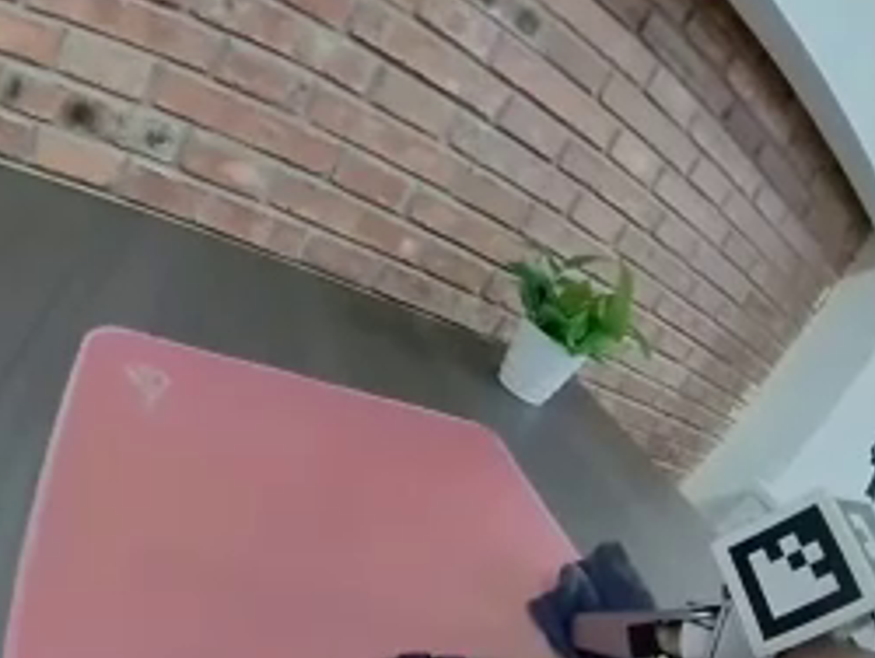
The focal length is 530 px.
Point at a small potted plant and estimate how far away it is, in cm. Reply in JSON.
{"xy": [575, 320], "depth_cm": 68.5}
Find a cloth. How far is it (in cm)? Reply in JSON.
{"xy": [600, 582], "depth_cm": 35.2}
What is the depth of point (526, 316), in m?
0.70
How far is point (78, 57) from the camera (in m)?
0.48
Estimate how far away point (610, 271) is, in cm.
90.0
